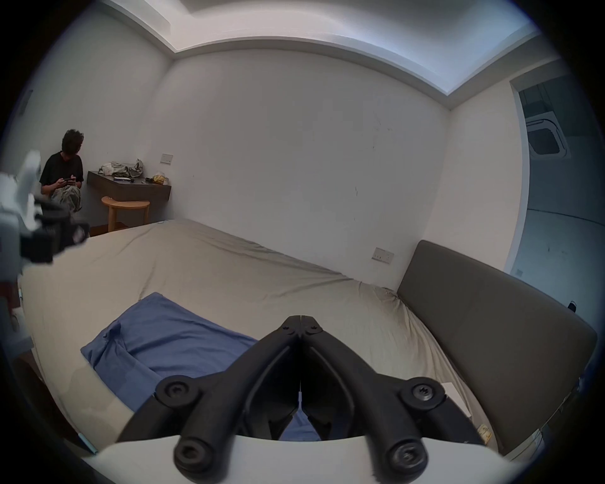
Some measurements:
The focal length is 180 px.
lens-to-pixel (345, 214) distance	1.31 m.
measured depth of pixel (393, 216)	1.28 m.
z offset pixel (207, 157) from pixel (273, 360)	1.23 m.
